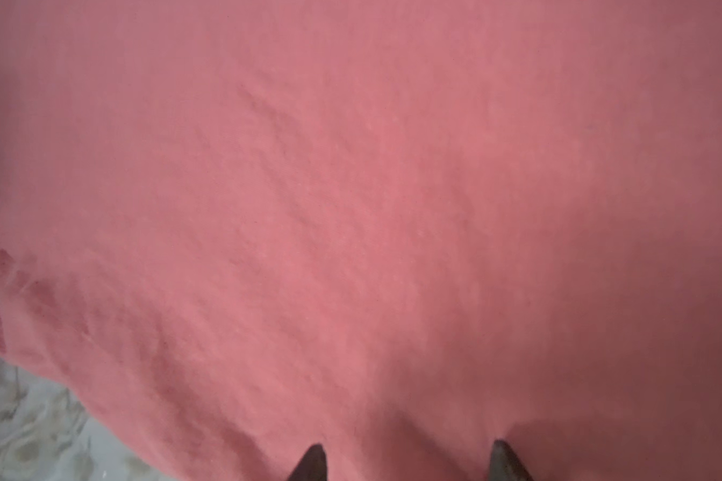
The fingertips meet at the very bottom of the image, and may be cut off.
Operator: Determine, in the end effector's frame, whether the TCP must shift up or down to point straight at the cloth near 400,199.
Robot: up
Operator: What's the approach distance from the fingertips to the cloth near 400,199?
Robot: 4.8 centimetres
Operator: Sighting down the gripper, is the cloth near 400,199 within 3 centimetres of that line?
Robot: no
